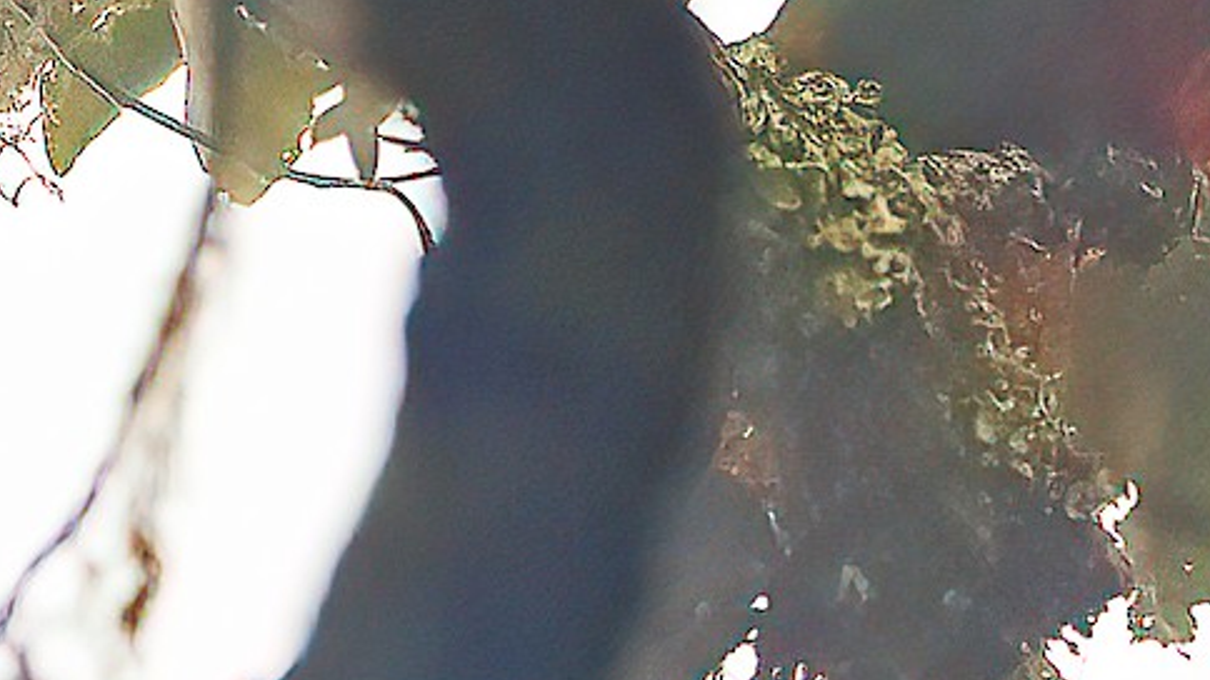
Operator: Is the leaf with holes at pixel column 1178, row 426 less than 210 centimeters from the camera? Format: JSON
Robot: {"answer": true}
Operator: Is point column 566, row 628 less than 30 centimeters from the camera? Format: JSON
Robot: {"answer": false}
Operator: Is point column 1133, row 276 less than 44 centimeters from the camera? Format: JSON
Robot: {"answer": false}
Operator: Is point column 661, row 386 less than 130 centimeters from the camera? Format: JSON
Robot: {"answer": true}
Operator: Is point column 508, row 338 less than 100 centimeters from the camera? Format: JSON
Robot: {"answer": true}
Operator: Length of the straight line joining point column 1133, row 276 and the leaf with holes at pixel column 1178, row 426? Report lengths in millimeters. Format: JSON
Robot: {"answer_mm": 45}
